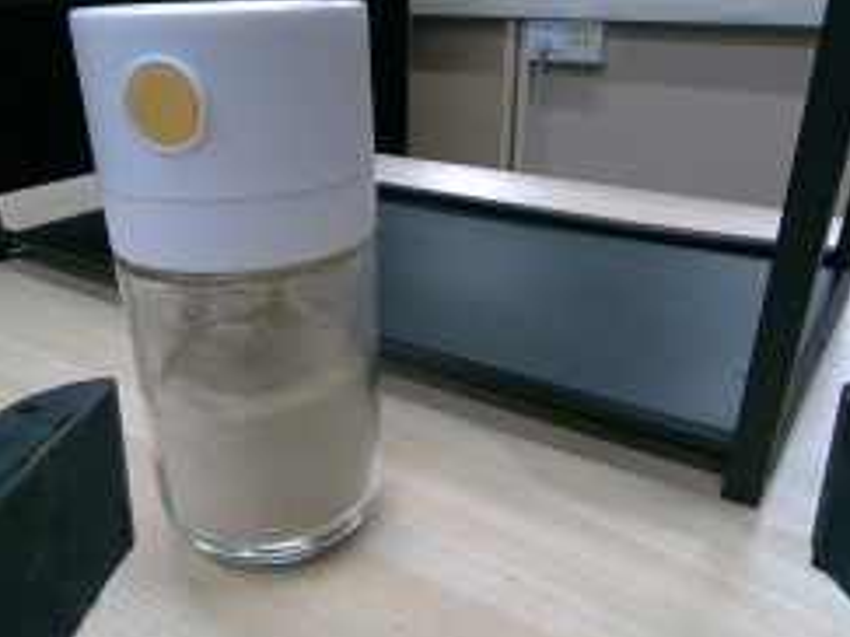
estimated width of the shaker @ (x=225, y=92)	5.7 cm
